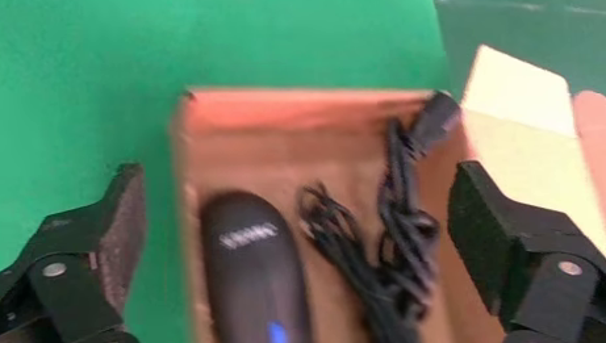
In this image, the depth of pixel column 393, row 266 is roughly 34.2 centimeters.
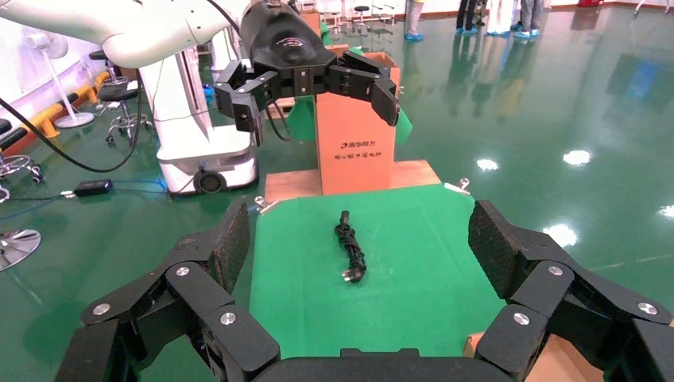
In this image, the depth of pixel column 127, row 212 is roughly 196.2 centimeters.
